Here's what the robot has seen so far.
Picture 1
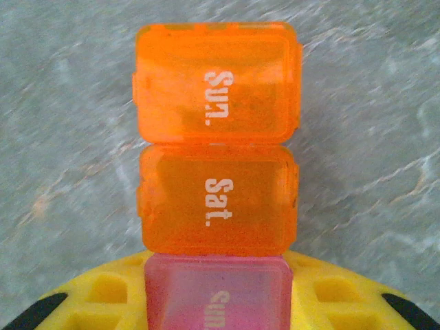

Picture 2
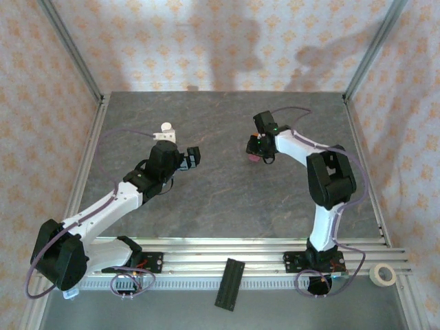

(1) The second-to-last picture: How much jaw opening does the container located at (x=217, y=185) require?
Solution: 2.8 cm
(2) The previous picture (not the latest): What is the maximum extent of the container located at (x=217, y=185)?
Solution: 4.0 cm
